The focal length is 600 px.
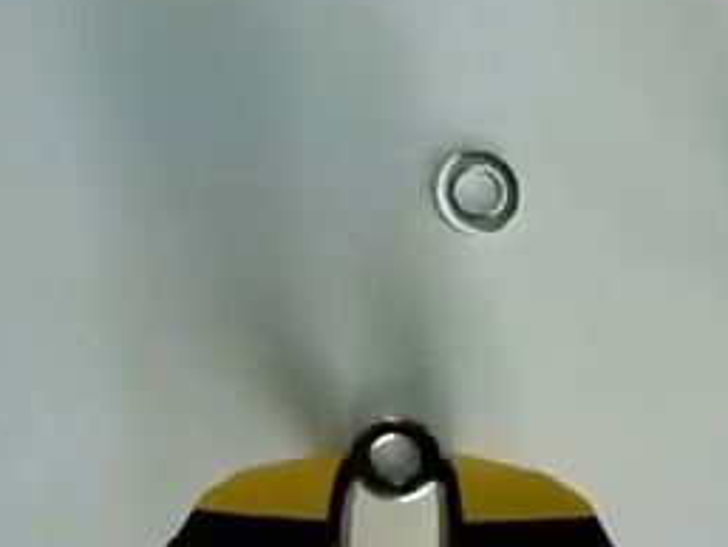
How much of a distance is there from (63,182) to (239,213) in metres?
0.050

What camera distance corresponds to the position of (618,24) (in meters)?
0.140

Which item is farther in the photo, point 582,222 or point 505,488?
point 582,222

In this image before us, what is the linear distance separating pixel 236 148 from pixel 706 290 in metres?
0.121

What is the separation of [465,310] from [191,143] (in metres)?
0.077

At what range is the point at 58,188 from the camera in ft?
0.464

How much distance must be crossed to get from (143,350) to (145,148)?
0.163 ft

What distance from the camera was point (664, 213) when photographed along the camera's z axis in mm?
135

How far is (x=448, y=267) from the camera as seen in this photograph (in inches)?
5.34

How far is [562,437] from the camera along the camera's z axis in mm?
131

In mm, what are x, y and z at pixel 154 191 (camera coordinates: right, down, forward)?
(-51, -19, 140)

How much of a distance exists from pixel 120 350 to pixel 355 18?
10.1cm

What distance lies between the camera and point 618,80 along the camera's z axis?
0.139 meters

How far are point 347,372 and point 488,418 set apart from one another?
34 millimetres

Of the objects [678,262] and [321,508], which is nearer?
[321,508]

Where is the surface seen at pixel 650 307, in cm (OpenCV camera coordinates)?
(6.8, 1.0, 13.3)

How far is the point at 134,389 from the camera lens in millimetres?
135

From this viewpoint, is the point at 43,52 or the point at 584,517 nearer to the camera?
the point at 584,517

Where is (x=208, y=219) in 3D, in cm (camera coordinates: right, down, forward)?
(-3.7, -1.2, 13.9)

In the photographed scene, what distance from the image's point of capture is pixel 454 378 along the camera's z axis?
133 millimetres

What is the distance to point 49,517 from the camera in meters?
0.133
